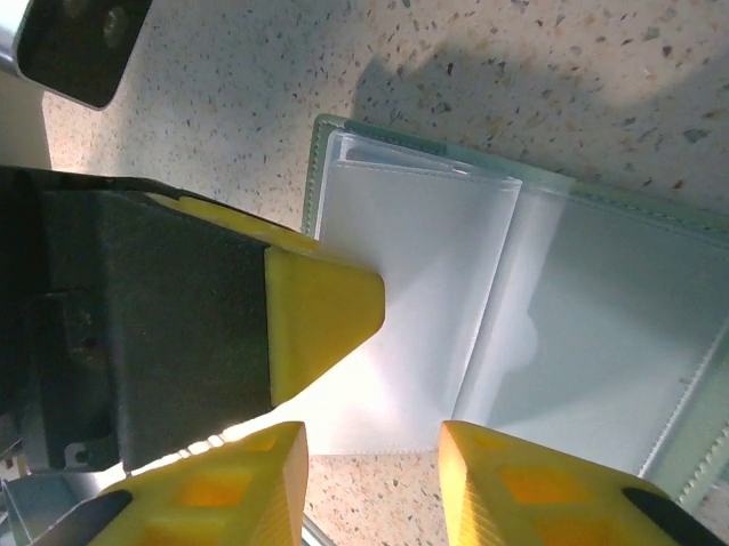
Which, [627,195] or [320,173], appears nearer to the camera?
[627,195]

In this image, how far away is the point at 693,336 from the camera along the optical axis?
0.106m

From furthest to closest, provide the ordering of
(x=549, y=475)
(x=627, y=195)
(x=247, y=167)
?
1. (x=247, y=167)
2. (x=627, y=195)
3. (x=549, y=475)

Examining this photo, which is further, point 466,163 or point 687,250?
point 466,163

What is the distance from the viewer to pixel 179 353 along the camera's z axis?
92mm

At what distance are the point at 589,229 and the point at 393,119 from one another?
0.079 metres

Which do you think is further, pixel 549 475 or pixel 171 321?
pixel 171 321

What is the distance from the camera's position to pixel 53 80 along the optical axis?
106mm

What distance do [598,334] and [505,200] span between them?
0.045m

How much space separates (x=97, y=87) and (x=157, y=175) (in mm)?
182

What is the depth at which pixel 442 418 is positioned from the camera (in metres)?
0.160

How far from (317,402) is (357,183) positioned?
0.075 meters

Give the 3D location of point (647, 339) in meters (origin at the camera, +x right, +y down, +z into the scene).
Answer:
(0.072, 0.017, 0.113)

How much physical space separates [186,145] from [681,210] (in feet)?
0.801

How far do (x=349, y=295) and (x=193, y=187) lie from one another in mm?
192

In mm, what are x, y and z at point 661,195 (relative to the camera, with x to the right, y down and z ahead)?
(75, -20, 112)

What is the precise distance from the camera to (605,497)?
0.197ft

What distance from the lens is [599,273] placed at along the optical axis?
11.8 centimetres

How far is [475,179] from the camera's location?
13.0 cm

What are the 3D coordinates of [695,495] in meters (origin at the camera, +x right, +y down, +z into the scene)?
(0.085, 0.057, 0.112)

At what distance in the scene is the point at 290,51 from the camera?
0.190 m

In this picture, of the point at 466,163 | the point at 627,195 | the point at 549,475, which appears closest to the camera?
the point at 549,475

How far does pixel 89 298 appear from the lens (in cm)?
9.2
